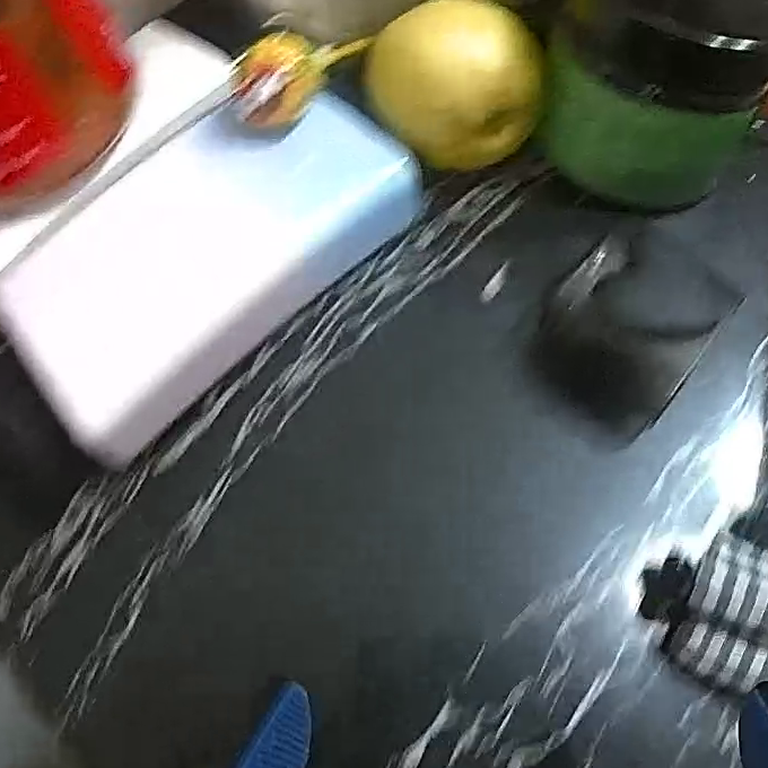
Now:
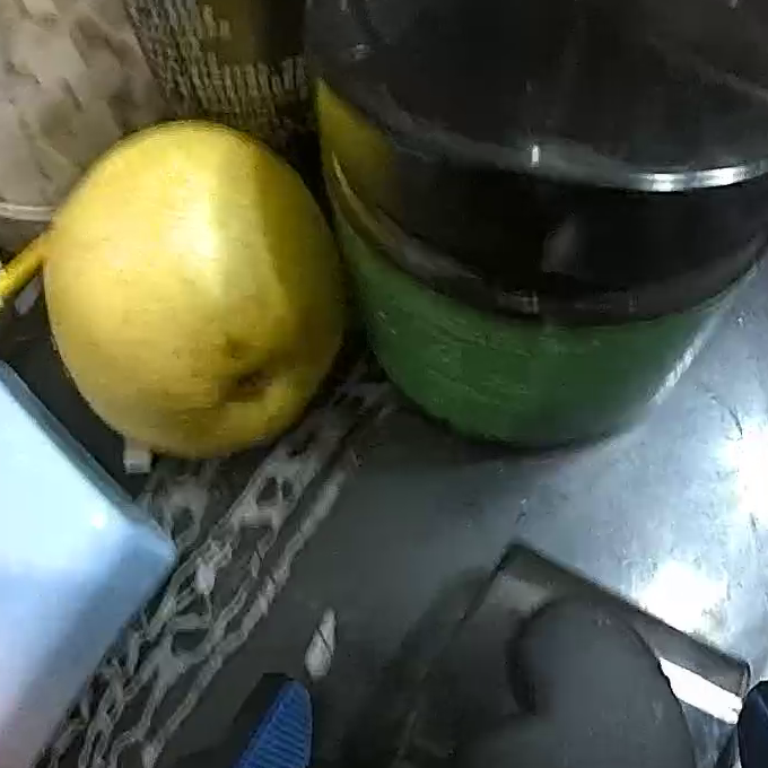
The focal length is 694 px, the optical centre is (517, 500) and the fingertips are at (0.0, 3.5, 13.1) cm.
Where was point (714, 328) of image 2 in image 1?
[733, 167]
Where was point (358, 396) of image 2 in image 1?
[527, 170]
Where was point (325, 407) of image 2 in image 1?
[511, 168]
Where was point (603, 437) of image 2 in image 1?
[667, 212]
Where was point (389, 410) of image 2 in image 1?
[546, 179]
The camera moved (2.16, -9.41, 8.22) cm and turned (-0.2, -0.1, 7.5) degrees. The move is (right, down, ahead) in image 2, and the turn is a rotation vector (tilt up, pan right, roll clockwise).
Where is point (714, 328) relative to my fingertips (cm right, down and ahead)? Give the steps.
Same point in image 1: (733, 167)
Lens distortion: too large to triangulate
Depth by eye ≈ 14.9 cm
Right of the camera ≈ 4.4 cm
Down from the camera ≈ -3.9 cm
From the fingertips = (right, down, depth) − fingertips = (4.4, -3.9, 14.9) − (0.0, 3.5, 13.1) = (4.4, -7.4, 1.8) cm
Is that point where the fingertips would close? no
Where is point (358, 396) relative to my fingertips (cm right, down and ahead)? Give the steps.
Same point in image 1: (527, 170)
Lens distortion: too large to triangulate
Depth by eye ≈ 13.7 cm
Right of the camera = (x − centre x) × depth / focal length = (358 − 517) × 13.7 / 694 = -3.1 cm
Down from the camera = (y − centre y) × depth / focal length = (396 − 500) × 13.7 / 694 = -2.1 cm
From the fingertips = (right, down, depth) − fingertips = (-3.1, -2.1, 13.7) − (0.0, 3.5, 13.1) = (-3.1, -5.6, 0.6) cm
Is that point where the fingertips would close? no
